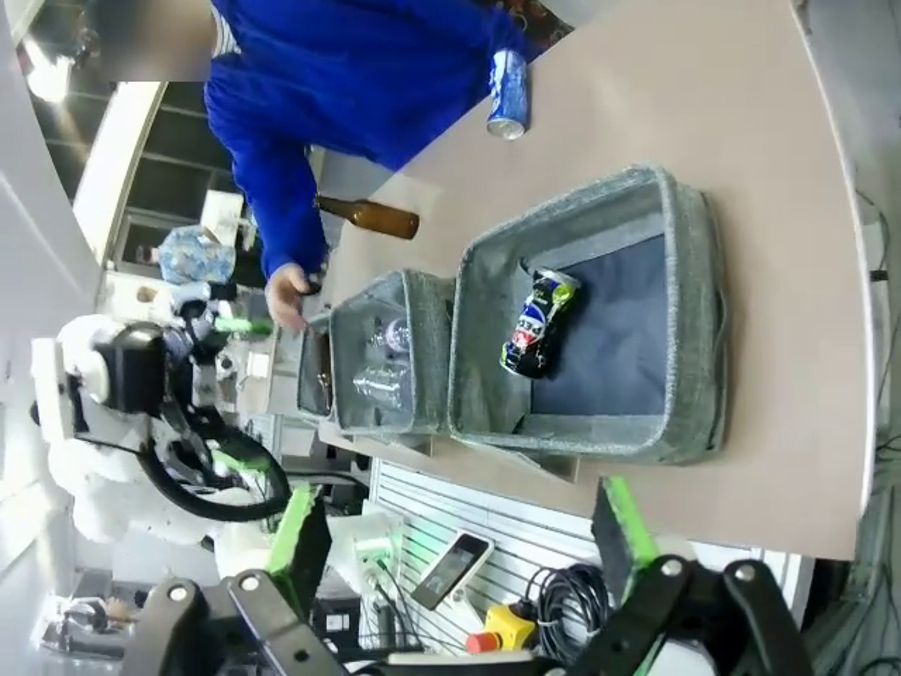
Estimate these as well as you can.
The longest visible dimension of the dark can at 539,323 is eleven centimetres.
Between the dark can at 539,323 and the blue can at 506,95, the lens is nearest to the dark can.
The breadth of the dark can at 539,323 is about four centimetres.
